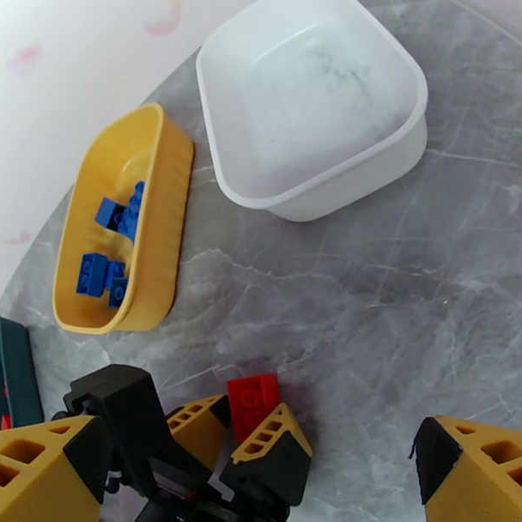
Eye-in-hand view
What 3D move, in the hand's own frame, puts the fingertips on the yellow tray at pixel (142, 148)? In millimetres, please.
149 left; 19 up; 384 forward
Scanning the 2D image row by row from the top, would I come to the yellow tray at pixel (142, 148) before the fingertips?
yes
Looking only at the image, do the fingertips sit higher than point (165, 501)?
yes
